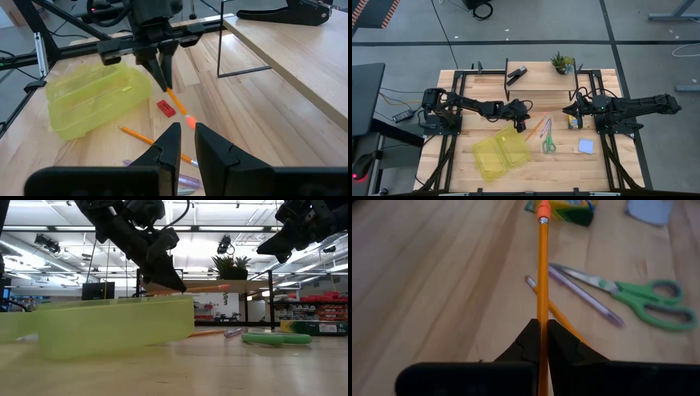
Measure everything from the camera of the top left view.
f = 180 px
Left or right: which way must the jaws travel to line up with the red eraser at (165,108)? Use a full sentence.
The red eraser at (165,108) is positioned to the gripper's left.
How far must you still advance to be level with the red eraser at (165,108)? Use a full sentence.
Projected onto the approach axis, the distance from the fingertips to the red eraser at (165,108) comes to 25.9 centimetres.
